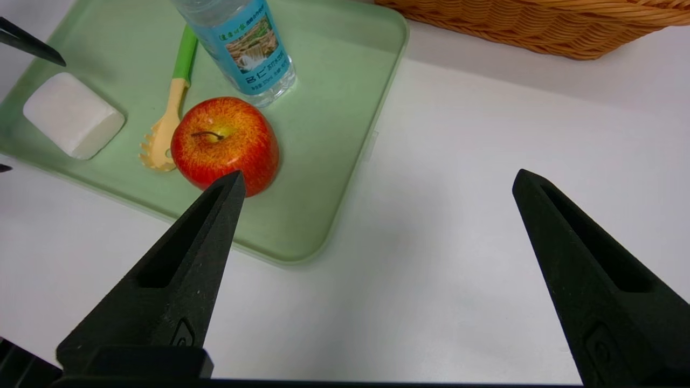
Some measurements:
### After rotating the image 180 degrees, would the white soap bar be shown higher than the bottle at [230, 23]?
Yes

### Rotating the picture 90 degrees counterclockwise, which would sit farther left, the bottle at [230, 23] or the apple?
The bottle

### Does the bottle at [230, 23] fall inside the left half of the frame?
Yes

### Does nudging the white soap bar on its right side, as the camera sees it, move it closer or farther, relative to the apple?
Farther

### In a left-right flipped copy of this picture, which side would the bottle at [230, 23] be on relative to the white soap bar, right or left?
Left

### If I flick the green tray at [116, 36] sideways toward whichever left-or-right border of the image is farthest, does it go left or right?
Right

